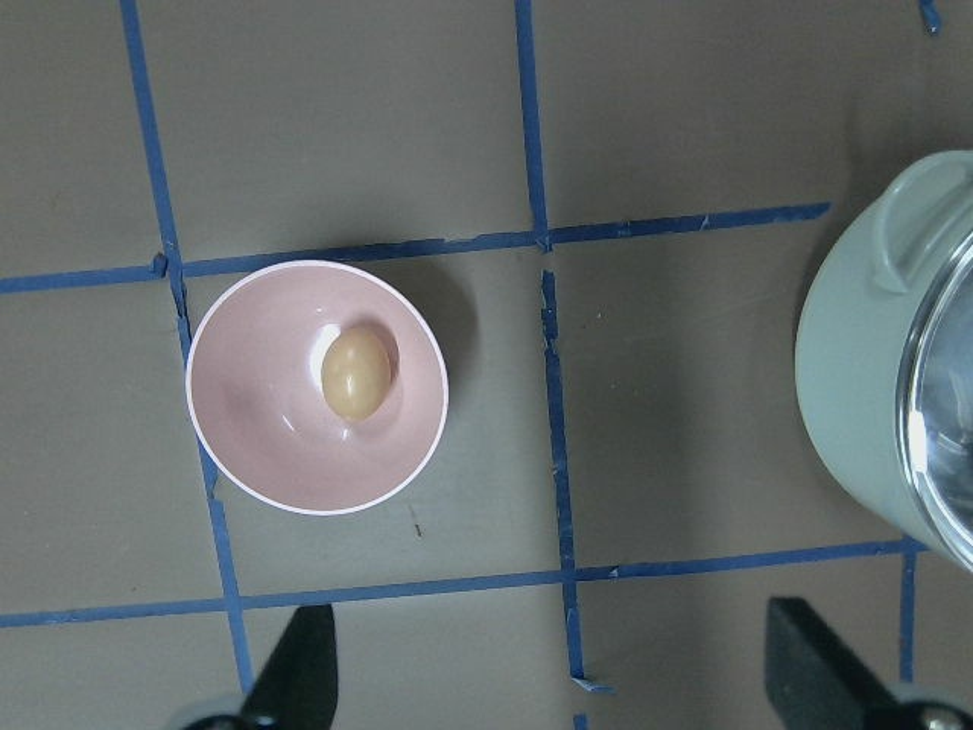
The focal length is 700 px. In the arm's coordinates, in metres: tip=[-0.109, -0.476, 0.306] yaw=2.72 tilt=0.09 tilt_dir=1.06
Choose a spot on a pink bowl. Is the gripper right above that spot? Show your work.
Pink bowl: pixel (268, 429)
Spot straight below the gripper: (513, 363)
Offset right in the picture ~ -0.156 m
Offset up in the picture ~ -0.037 m
Picture right, in the arm's axes = (cos(yaw), sin(yaw)) = (cos(2.72), sin(2.72)) = (-0.912, 0.409)
Picture up, in the arm's axes = (-sin(yaw), cos(yaw)) = (-0.409, -0.912)
Move = offset right * picture right + offset up * picture up = -0.156 * (-0.912, 0.409) + (-0.037) * (-0.409, -0.912) = (0.157, -0.030) m
Target = tip + move = (-0.109, -0.476) + (0.157, -0.030) = (0.048, -0.506) m
Distance to move = sqrt(0.157**2 + (-0.030)**2) = 0.160 m
Lined up (within 0.02 m)? 0.160 >= 0.02, so no
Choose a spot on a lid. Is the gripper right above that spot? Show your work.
Lid: pixel (944, 312)
Spot straight below the gripper: (513, 363)
Offset right in the picture ~ 0.200 m
Offset up in the picture ~ 0.048 m
Picture right, in the arm's axes = (cos(yaw), sin(yaw)) = (cos(2.72), sin(2.72)) = (-0.912, 0.409)
Picture up, in the arm's axes = (-sin(yaw), cos(yaw)) = (-0.409, -0.912)
Move = offset right * picture right + offset up * picture up = 0.200 * (-0.912, 0.409) + 0.048 * (-0.409, -0.912) = (-0.202, 0.038) m
Target = tip + move = (-0.109, -0.476) + (-0.202, 0.038) = (-0.311, -0.438) m
Distance to move = sqrt((-0.202)**2 + 0.038**2) = 0.206 m
Lined up (within 0.02 m)? 0.206 >= 0.02, so no
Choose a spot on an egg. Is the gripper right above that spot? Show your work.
Egg: pixel (356, 368)
Spot straight below the gripper: (513, 363)
Offset right in the picture ~ -0.096 m
Offset up in the picture ~ 0.005 m
Picture right, in the arm's axes = (cos(yaw), sin(yaw)) = (cos(2.72), sin(2.72)) = (-0.912, 0.409)
Picture up, in the arm's axes = (-sin(yaw), cos(yaw)) = (-0.409, -0.912)
Move = offset right * picture right + offset up * picture up = -0.096 * (-0.912, 0.409) + 0.005 * (-0.409, -0.912) = (0.086, -0.044) m
Target = tip + move = (-0.109, -0.476) + (0.086, -0.044) = (-0.023, -0.520) m
Distance to move = sqrt(0.086**2 + (-0.044)**2) = 0.097 m
Lined up (within 0.02 m)? 0.097 >= 0.02, so no
